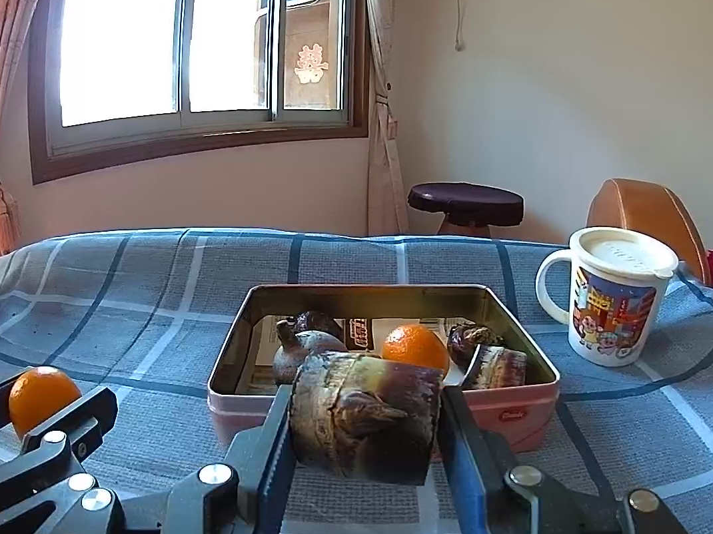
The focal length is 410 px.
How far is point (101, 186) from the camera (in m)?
1.09
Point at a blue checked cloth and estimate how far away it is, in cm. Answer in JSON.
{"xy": [662, 465], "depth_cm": 19.3}
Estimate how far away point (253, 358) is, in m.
0.31
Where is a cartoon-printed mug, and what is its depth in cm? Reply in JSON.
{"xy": [606, 305], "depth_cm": 28.4}
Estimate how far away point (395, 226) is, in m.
2.50
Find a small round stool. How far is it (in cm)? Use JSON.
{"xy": [466, 202], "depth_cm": 189.6}
